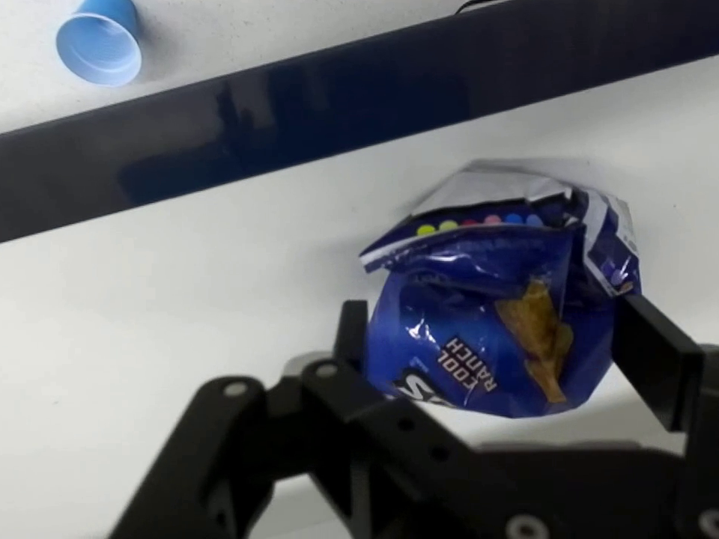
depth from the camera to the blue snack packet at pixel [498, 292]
6.4 in.
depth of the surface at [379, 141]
6.8 in.
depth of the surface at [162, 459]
3.7 in.
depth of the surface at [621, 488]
3.3 in.
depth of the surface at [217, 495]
3.4 in.
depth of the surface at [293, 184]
6.9 in.
